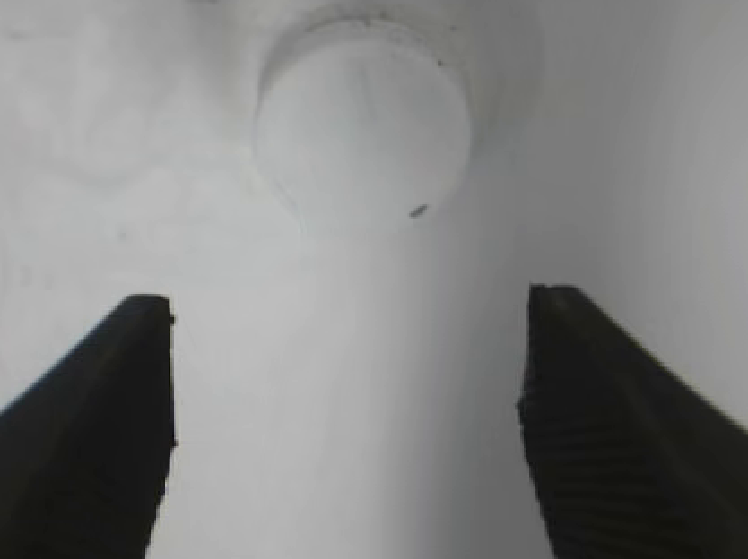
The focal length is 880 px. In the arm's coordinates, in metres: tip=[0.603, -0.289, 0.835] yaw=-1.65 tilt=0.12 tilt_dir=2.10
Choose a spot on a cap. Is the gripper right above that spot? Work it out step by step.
Cap: pixel (361, 124)
Going straight down, the gripper lands at: (371, 182)
Offset right in the picture ≈ -0.002 m
Offset up in the picture ≈ 0.012 m
Picture right, in the arm's axes = (cos(yaw), sin(yaw)) = (cos(-1.65), sin(-1.65)) = (-0.079, -0.997)
Picture up, in the arm's axes = (-sin(yaw), cos(yaw)) = (0.997, -0.079)
Move = offset right × picture right + offset up × picture up = -0.002 × (-0.079, -0.997) + 0.012 × (0.997, -0.079) = (0.012, 0.001) m
Goal = tip + move = (0.603, -0.289) + (0.012, 0.001) = (0.615, -0.288) m
Length of the move = √(0.012² + 0.001²) = 0.012 m
Lined up (within 0.02 m)? 0.012 < 0.02, so yes
